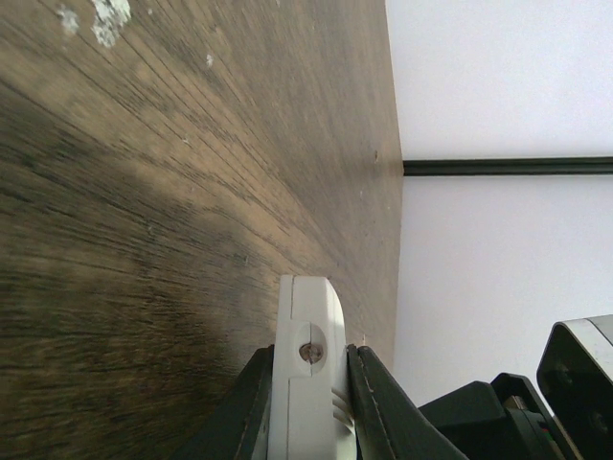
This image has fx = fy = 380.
Measured from the camera, the closer of the point at <553, 409> and the point at <246, 310> is the point at <246, 310>.
Seen from the camera, the point at <287, 288> lies further off than the point at <93, 16> by about thirty millimetres.
The point at <114, 182> sits sixty-seven millimetres from the camera.
Measured from the camera, the point at <283, 37> is one hundred forty-three millimetres away.
The scene depth at the point at <165, 31> is seventy-nine millimetres.
In the real scene, the point at <93, 16> and the point at <287, 288> are separated by sixty-five millimetres, point to point.
